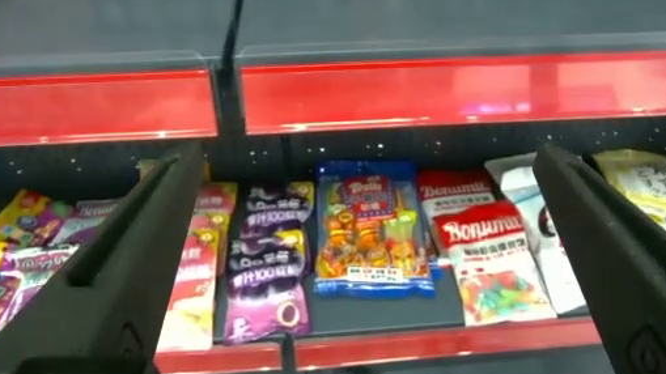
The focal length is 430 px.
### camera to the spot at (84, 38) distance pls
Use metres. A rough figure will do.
0.27 metres

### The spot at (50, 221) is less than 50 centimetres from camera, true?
no

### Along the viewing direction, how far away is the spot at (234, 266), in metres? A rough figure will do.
0.61 metres

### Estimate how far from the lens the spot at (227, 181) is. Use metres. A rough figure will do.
0.72 metres

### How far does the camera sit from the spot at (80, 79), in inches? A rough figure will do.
10 inches

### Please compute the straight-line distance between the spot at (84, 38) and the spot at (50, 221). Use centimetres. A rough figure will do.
51 centimetres

